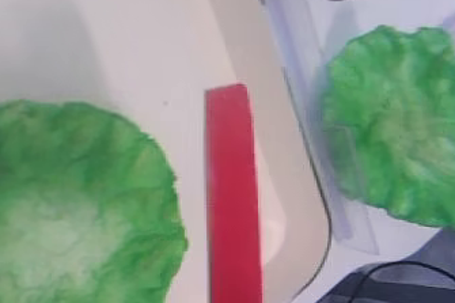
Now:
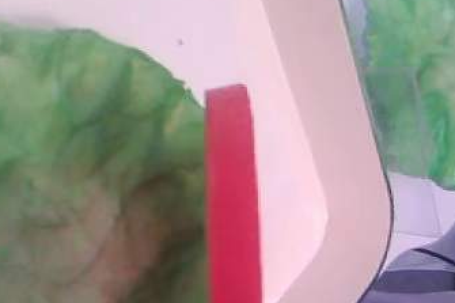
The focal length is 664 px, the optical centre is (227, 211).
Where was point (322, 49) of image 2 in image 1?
[276, 108]
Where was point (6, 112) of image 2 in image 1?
[27, 150]
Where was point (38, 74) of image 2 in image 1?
[48, 129]
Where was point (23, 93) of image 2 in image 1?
[38, 139]
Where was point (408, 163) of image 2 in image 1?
[355, 195]
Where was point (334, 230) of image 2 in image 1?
[291, 240]
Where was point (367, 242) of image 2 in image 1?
[312, 252]
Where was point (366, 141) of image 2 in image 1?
[310, 177]
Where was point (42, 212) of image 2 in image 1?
[46, 210]
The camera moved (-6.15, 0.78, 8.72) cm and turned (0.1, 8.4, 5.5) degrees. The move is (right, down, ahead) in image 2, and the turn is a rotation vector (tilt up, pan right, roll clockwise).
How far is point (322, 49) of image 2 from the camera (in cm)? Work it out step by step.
In image 1: (276, 108)
Lens distortion: small
Corrected for the turn = (276, 108) rotated by (-0.1, -8.4, -5.5) degrees = (169, 110)
Shift in x = 169 − 322 = -153 px
Pixels from centre = 169 − 227 = -58 px
Depth = (focal length × move right − pixels from centre × move ahead) / shift = (664 × (-6.15) − (-58) × 8.72) / (-153) = (-4083.6 − (-505.76)) / (-153) = -3577.84 / (-153) = 23.4 cm
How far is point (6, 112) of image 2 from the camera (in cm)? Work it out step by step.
In image 1: (27, 150)
Lens distortion: small
Corrected for the turn = (27, 150) rotated by (-0.1, -8.4, -5.5) degrees = (-90, 173)
Shift in x = -90 − 6 = -96 px
Pixels from centre = -90 − 227 = -317 px
Depth = (focal length × move right − pixels from centre × move ahead) / shift = (664 × (-6.15) − (-317) × 8.72) / (-96) = (-4083.6 − (-2764.24)) / (-96) = -1319.36 / (-96) = 13.7 cm
